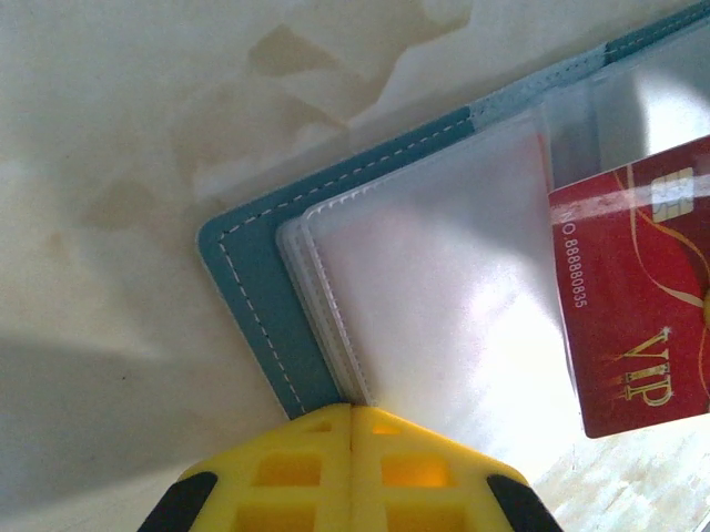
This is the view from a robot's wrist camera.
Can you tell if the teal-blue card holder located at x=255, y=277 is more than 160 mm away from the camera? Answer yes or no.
no

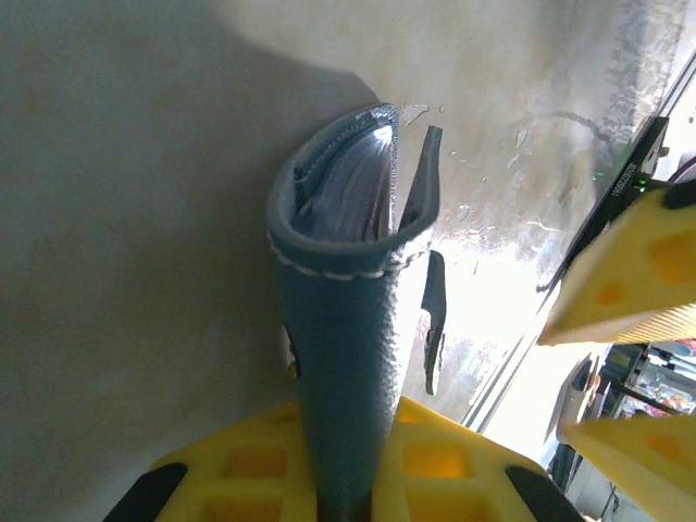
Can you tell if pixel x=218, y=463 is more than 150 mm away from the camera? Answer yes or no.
no

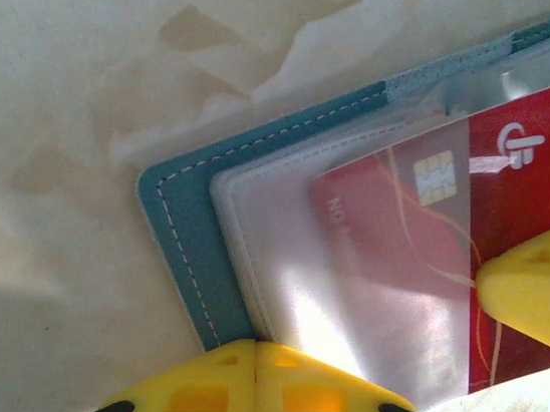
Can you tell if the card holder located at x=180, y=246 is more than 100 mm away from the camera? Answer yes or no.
no

